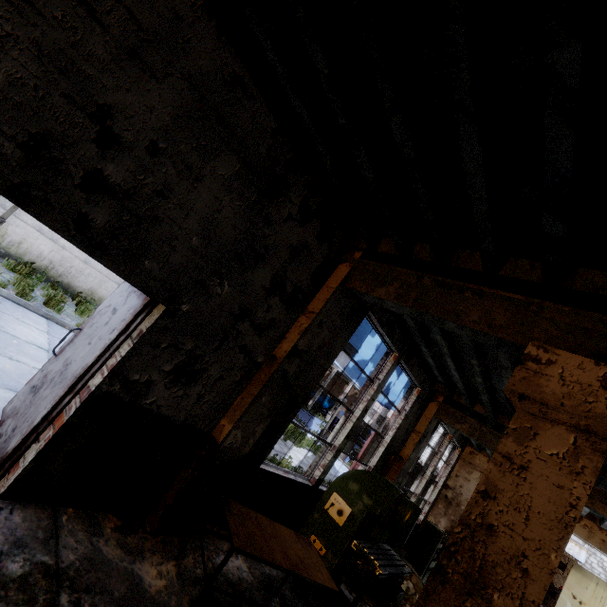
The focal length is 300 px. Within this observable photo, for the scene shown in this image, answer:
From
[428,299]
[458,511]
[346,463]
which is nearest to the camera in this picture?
[428,299]

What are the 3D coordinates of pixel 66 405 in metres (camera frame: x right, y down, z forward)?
(-2.36, 1.02, 3.03)

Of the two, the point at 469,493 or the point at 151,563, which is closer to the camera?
the point at 151,563

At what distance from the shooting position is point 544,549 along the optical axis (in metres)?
1.97

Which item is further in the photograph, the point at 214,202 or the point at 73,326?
the point at 73,326

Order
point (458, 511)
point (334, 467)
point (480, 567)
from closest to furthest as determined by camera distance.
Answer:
1. point (480, 567)
2. point (458, 511)
3. point (334, 467)

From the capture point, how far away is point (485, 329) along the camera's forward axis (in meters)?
3.09

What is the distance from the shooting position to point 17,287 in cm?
780

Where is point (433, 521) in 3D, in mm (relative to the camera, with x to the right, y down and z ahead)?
(4948, 8259, 11516)

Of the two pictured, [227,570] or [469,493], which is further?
[469,493]

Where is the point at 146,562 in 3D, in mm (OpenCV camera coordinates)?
(-1648, 2723, 3186)

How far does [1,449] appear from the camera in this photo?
10.1 feet

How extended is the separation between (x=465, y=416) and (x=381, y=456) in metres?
2.44

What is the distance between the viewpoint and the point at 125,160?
103 inches

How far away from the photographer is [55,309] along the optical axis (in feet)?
27.5

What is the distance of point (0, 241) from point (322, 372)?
11.0 metres

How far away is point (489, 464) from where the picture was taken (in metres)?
2.36

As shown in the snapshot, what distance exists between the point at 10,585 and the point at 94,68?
391 centimetres

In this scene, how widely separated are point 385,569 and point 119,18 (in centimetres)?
675

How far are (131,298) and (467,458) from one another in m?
13.6

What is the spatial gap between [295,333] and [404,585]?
245 inches

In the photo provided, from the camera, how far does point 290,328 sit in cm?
438

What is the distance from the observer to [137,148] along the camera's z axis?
2631 mm
